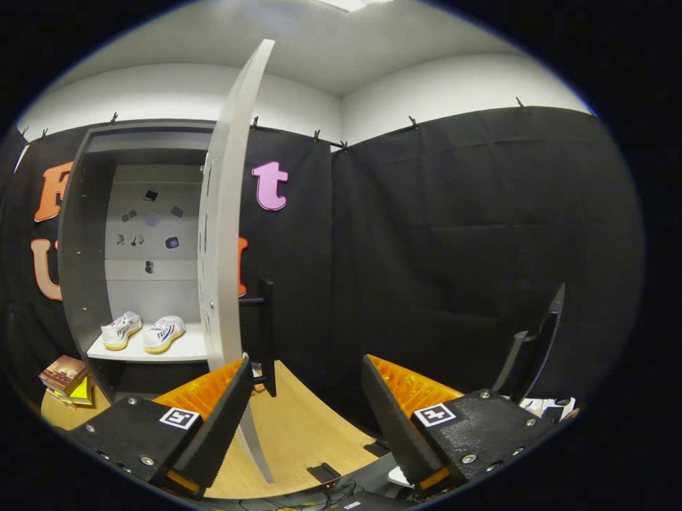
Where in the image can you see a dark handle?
(266,333)

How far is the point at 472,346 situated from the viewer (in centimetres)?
69.5

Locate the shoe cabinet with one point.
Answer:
[87, 255]

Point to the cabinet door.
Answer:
(225, 234)

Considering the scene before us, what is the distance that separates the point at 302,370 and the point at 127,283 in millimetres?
975

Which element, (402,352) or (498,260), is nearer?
(498,260)

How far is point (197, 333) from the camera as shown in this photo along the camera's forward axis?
53.1cm

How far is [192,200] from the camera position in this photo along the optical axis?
629mm

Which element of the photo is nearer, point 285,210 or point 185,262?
point 185,262

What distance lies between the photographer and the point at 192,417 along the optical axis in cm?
5.5

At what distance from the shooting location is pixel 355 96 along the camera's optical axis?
157.9 cm

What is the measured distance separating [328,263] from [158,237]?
818 millimetres

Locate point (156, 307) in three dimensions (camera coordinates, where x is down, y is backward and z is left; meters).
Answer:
(0.189, -0.556, 0.583)

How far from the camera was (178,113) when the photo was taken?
3.169ft

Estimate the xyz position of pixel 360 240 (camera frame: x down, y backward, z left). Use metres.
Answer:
(-0.081, -1.125, -0.096)

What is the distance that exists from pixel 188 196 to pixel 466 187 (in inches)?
38.63

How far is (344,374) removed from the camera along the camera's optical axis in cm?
110.5

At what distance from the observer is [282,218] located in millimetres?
1055

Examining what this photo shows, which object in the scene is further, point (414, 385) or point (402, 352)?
point (402, 352)

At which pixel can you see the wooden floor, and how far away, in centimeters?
(303,433), 47.4 centimeters

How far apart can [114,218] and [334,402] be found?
58.18 inches
